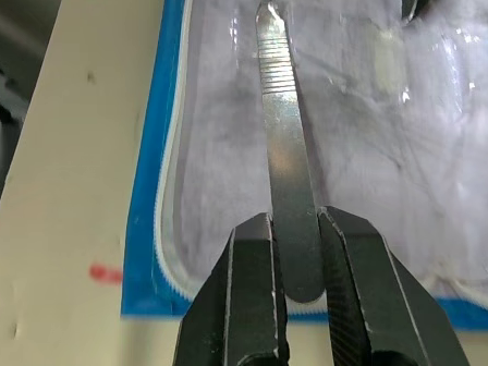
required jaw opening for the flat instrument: 1.1 centimetres
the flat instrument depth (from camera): 12.2 centimetres
